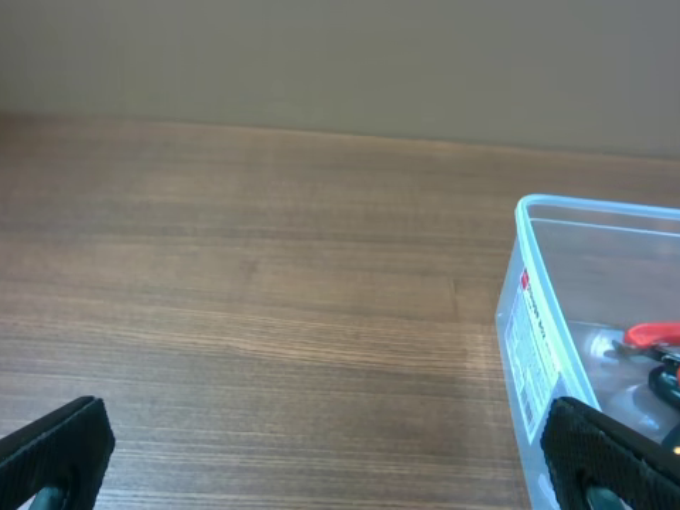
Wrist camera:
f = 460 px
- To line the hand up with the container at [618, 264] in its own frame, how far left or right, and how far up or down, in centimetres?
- 19.2 cm to the right, 6.7 cm down
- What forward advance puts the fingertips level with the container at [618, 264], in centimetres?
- Roughly 20.2 cm
